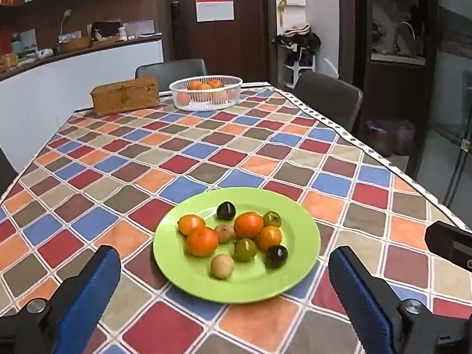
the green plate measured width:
214 millimetres
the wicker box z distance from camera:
952 millimetres
